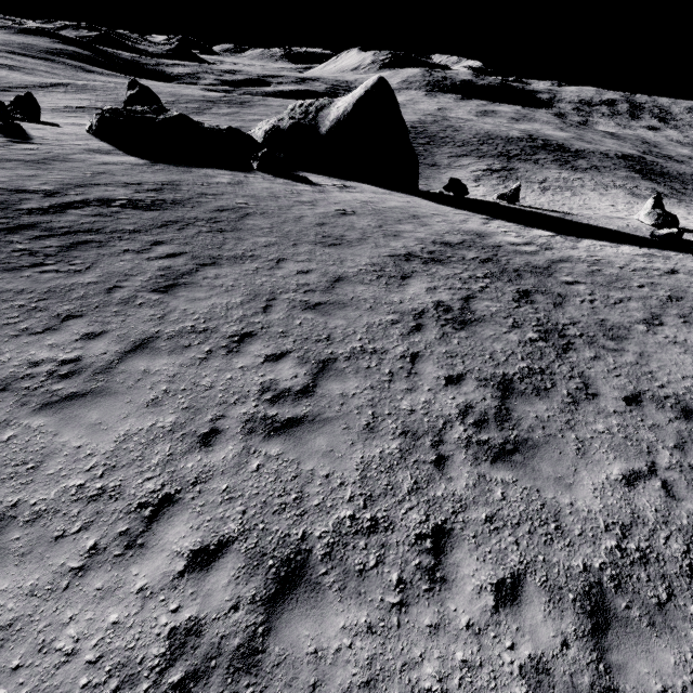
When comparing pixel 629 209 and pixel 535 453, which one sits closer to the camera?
pixel 535 453

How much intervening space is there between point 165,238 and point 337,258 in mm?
5852

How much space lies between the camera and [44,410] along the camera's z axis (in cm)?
619

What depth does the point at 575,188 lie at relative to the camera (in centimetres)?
4681

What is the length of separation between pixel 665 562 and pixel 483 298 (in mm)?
7507

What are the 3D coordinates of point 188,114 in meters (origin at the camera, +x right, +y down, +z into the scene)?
(-24.52, -36.15, 53.94)

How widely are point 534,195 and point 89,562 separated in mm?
51322

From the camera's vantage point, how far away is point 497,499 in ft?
18.8

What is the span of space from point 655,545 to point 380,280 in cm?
858

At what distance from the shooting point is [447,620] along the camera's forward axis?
172 inches

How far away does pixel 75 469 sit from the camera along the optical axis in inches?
213

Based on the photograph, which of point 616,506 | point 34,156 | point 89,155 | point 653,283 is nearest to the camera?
point 616,506

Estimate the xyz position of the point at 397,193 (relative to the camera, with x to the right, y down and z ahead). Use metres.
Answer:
(3.21, -9.55, 21.59)

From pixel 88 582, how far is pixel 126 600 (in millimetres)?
571

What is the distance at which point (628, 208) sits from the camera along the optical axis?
124ft

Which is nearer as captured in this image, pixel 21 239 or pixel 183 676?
pixel 183 676

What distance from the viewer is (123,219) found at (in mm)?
12492

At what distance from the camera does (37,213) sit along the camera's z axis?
39.5 feet

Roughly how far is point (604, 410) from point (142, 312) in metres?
11.0

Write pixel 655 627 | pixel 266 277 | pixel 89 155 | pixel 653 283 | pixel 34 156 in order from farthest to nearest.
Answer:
pixel 89 155 > pixel 34 156 > pixel 653 283 > pixel 266 277 > pixel 655 627

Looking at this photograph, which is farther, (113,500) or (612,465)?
(612,465)

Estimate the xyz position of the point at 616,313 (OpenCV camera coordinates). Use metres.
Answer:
(8.64, -1.06, 11.09)

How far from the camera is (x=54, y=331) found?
7773 millimetres
